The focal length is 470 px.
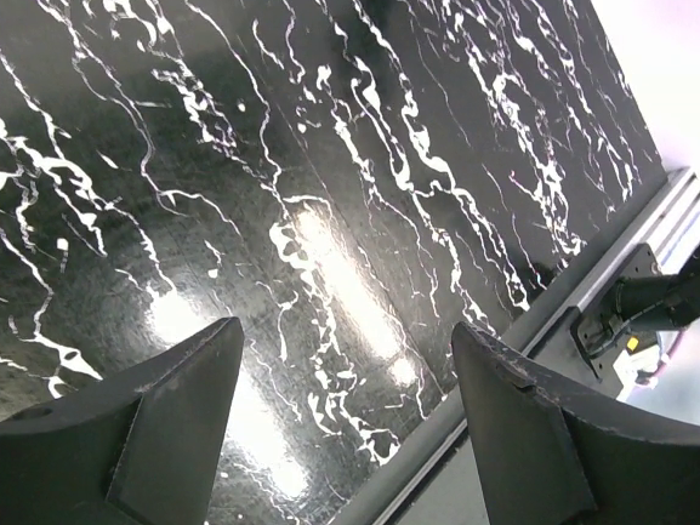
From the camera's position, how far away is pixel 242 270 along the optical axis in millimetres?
332

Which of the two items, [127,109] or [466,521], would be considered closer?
[127,109]

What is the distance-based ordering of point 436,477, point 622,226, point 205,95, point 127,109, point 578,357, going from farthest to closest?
point 622,226
point 578,357
point 436,477
point 205,95
point 127,109

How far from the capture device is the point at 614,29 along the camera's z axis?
0.648 meters

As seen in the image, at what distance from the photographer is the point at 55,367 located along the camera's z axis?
26.7cm

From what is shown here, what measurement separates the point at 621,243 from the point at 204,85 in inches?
20.64

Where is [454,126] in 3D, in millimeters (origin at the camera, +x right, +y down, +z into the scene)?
(101, -132, 461)

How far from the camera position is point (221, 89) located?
345mm

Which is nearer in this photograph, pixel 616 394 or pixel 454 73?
pixel 454 73

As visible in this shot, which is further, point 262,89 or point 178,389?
point 262,89

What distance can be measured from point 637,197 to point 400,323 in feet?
1.409

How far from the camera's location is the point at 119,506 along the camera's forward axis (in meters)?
0.071

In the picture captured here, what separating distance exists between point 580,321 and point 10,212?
51.3 cm

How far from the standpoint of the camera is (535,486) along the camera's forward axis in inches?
3.39

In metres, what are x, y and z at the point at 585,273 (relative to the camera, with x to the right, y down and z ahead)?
(0.278, 0.013, 0.553)

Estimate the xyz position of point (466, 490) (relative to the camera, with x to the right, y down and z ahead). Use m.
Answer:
(0.101, 0.197, 0.401)

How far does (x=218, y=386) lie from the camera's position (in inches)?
4.88

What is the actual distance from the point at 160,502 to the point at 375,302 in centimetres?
30.3

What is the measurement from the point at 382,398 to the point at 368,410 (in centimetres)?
1.6

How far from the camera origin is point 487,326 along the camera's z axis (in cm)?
44.4

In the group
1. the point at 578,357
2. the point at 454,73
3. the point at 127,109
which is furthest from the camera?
the point at 578,357

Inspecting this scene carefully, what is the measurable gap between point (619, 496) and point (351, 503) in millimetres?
327

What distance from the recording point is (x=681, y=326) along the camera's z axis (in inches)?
19.21
